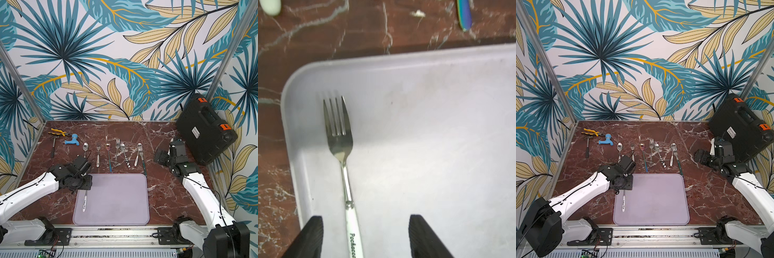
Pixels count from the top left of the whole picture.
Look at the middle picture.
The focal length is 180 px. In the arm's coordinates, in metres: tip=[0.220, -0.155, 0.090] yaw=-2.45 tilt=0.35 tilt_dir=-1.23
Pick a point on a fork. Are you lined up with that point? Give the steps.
Fork: pixel (339, 140)
Going straight down, the gripper lands at: (356, 166)
Error right in the image ≈ -0.015 m
Error up in the image ≈ 0.024 m
Image right, in the arm's axes = (cos(yaw), sin(yaw)) = (cos(-2.45), sin(-2.45)) = (-0.770, -0.638)
Image up, in the arm's axes = (-sin(yaw), cos(yaw)) = (0.638, -0.770)
Move = error right * image right + error up * image up = -0.015 * (-0.770, -0.638) + 0.024 * (0.638, -0.770) = (0.027, -0.009) m
Target = tip + move = (0.220, -0.155) + (0.027, -0.009) = (0.247, -0.164) m
Length of the move = sqrt(0.027^2 + (-0.009)^2) = 0.028 m
Lined up (within 0.02 m)? 0.028 >= 0.02, so no
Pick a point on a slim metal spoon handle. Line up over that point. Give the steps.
Slim metal spoon handle: pixel (464, 0)
Going straight down, the gripper lands at: (356, 166)
Error right in the image ≈ 0.100 m
Error up in the image ≈ 0.142 m
Image right, in the arm's axes = (cos(yaw), sin(yaw)) = (cos(-2.45), sin(-2.45)) = (-0.770, -0.638)
Image up, in the arm's axes = (-sin(yaw), cos(yaw)) = (0.638, -0.770)
Move = error right * image right + error up * image up = 0.100 * (-0.770, -0.638) + 0.142 * (0.638, -0.770) = (0.014, -0.173) m
Target = tip + move = (0.220, -0.155) + (0.014, -0.173) = (0.234, -0.328) m
Length of the move = sqrt(0.014^2 + (-0.173)^2) = 0.174 m
Already lined up (within 0.02 m)? 0.174 >= 0.02, so no
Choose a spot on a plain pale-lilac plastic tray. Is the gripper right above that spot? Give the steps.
Plain pale-lilac plastic tray: pixel (496, 156)
Going straight down, the gripper lands at: (356, 166)
Error right in the image ≈ 0.146 m
Error up in the image ≈ 0.002 m
Image right, in the arm's axes = (cos(yaw), sin(yaw)) = (cos(-2.45), sin(-2.45)) = (-0.770, -0.638)
Image up, in the arm's axes = (-sin(yaw), cos(yaw)) = (0.638, -0.770)
Move = error right * image right + error up * image up = 0.146 * (-0.770, -0.638) + 0.002 * (0.638, -0.770) = (-0.111, -0.095) m
Target = tip + move = (0.220, -0.155) + (-0.111, -0.095) = (0.109, -0.250) m
Length of the move = sqrt((-0.111)^2 + (-0.095)^2) = 0.146 m
Lined up (within 0.02 m)? 0.146 >= 0.02, so no
